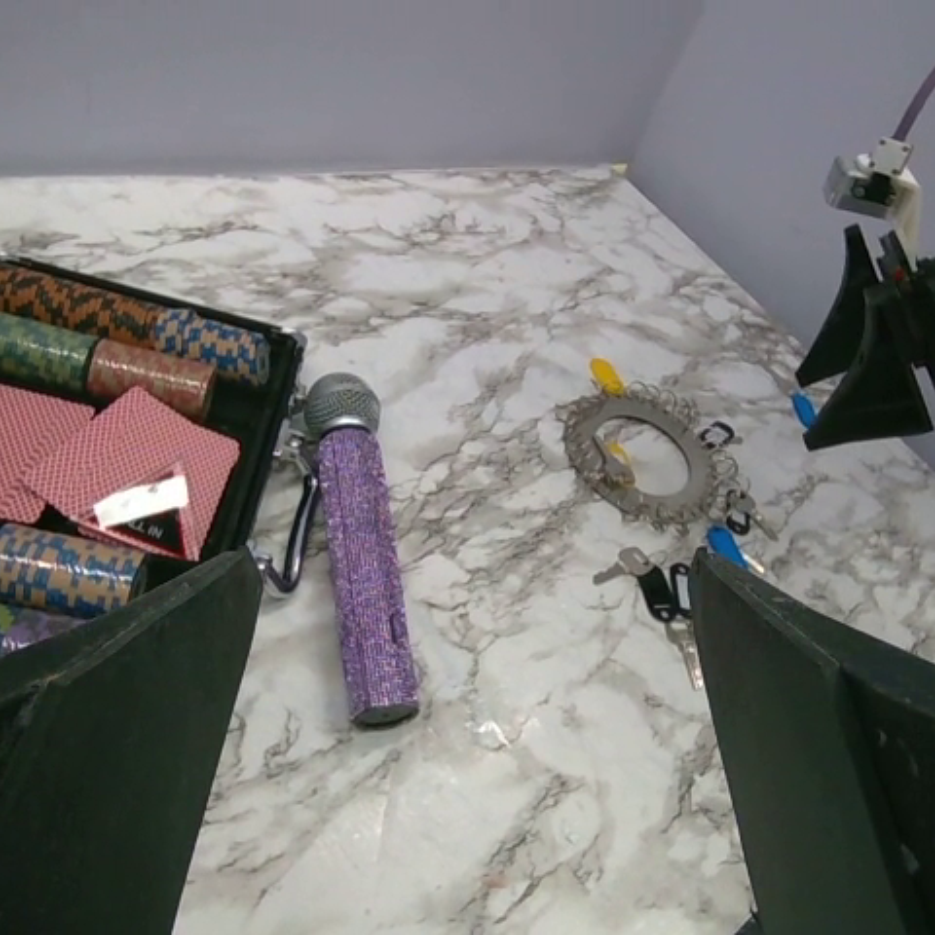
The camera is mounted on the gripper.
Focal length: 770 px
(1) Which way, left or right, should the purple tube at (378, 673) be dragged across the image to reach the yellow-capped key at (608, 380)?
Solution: right
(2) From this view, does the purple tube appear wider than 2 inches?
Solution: no
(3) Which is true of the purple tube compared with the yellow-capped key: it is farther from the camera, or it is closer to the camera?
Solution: closer
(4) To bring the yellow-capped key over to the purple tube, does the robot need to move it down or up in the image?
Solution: down
